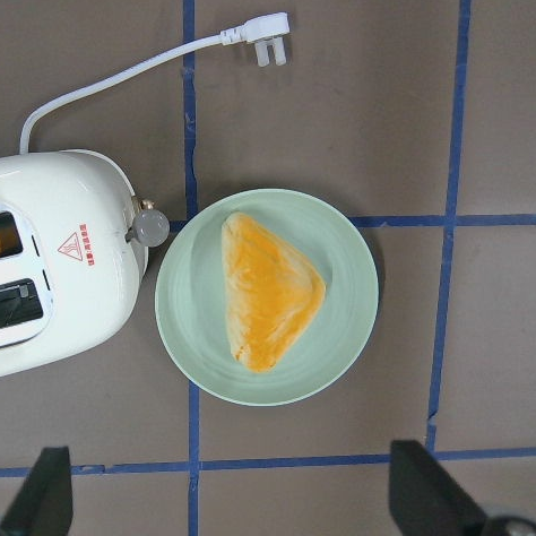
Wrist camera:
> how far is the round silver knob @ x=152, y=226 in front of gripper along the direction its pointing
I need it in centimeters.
roughly 17.6 cm
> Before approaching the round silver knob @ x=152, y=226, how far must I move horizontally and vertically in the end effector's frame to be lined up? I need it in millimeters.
35 mm to the left, 67 mm up
